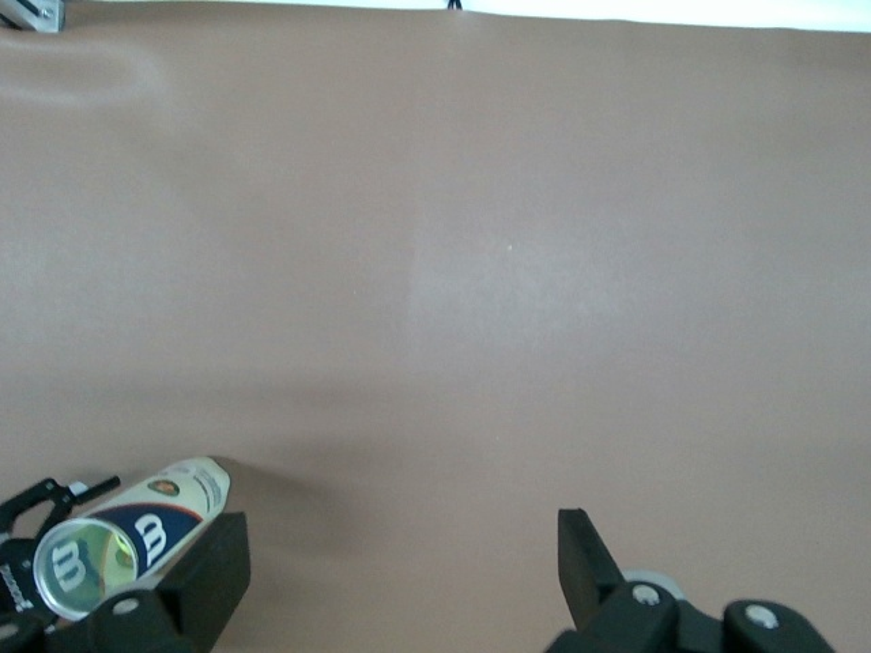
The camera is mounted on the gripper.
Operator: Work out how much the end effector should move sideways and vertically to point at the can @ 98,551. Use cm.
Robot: 28.2 cm to the left, then 16.7 cm down.
